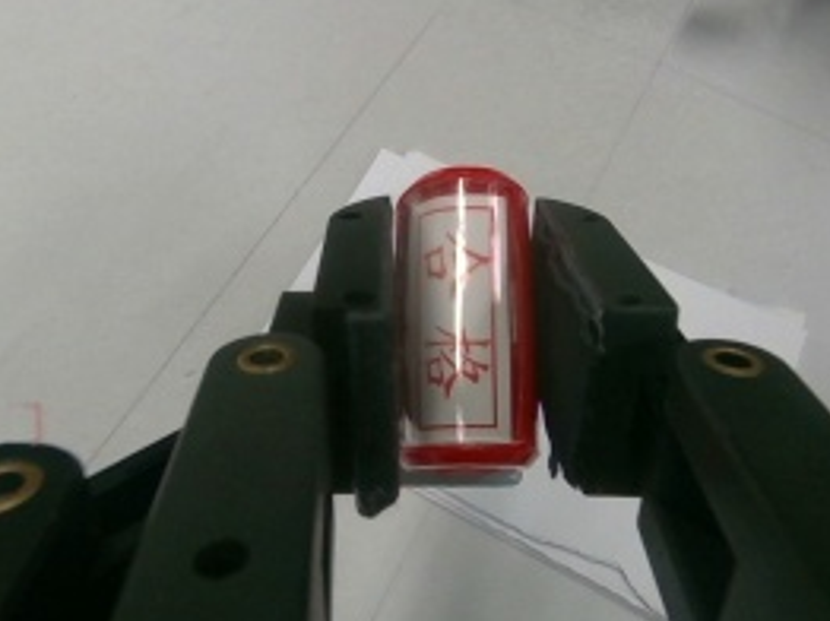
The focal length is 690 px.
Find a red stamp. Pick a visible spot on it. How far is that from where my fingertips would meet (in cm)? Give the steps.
Where the fingertips would meet: at (445, 293), depth ≈ 10.8 cm
Red stamp: at (467, 324), depth ≈ 10.4 cm
Forward = object depth - fingertip depth = 10.4 - 10.8 = -0.4 cm
Right of the fingertips ≈ 0.3 cm
Down from the fingertips ≈ 0.5 cm
Total distance = √(forward² + right² + down²) = √((-0.4)² + 0.3² + 0.5²) = 0.7 cm
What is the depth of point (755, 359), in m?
0.080
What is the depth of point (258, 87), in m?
0.264
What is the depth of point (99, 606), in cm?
6.5
